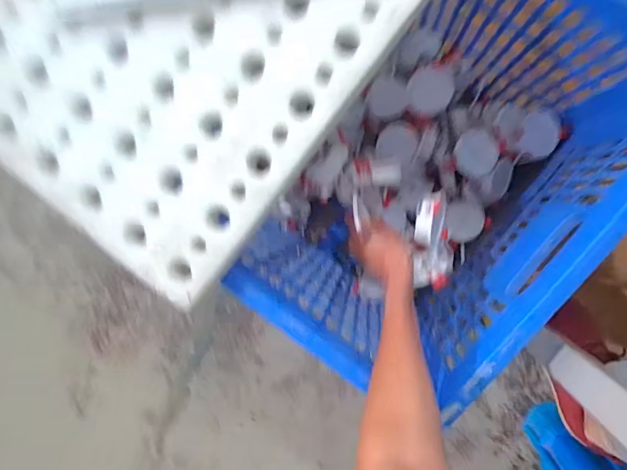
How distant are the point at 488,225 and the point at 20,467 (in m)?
1.05

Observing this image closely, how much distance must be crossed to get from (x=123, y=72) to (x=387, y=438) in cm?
41.8

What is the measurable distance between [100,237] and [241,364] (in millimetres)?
553

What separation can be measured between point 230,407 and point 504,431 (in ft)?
1.94

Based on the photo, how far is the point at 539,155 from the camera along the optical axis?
0.66 m

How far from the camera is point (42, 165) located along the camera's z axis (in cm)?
41.8

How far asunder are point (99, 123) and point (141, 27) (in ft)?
0.34

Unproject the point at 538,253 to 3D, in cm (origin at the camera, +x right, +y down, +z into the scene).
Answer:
(25.9, 2.2, 46.3)

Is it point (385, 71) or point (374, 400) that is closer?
point (374, 400)

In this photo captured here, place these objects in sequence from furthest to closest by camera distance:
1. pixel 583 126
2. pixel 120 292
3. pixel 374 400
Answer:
pixel 120 292 → pixel 583 126 → pixel 374 400

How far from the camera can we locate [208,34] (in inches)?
15.03

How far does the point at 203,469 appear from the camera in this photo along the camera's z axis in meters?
0.91

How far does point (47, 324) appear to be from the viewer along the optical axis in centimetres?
94.8

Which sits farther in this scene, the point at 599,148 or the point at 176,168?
the point at 599,148

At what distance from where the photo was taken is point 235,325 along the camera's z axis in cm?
88.8

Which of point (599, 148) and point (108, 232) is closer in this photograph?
point (108, 232)

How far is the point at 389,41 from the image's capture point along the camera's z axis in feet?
1.25

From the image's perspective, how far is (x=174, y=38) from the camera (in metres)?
0.39

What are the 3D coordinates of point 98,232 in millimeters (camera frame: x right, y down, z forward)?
(-227, -3, 423)

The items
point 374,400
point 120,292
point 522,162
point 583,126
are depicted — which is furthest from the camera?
point 120,292

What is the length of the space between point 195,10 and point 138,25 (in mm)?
61

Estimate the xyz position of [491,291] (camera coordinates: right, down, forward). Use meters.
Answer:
(0.225, 0.072, 0.507)

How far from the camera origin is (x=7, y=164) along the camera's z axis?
0.44 m
